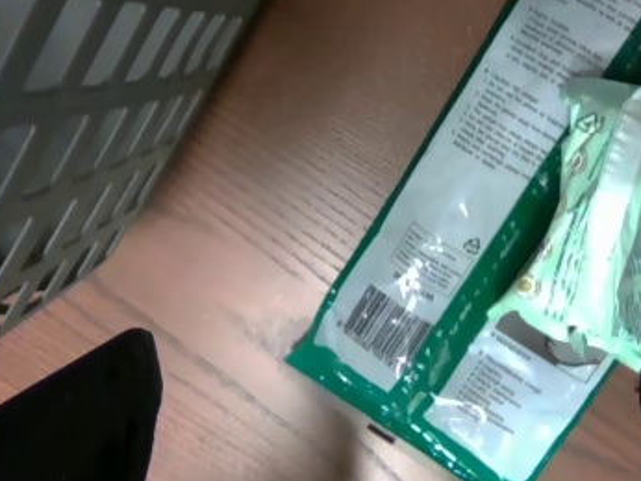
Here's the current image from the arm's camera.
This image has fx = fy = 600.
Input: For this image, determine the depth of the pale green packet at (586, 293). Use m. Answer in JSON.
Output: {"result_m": 0.242}
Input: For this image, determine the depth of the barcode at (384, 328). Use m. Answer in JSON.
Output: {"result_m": 0.295}
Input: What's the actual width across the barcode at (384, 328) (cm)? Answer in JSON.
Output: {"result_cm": 3.5}
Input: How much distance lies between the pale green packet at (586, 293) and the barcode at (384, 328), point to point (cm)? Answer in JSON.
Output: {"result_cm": 10.2}
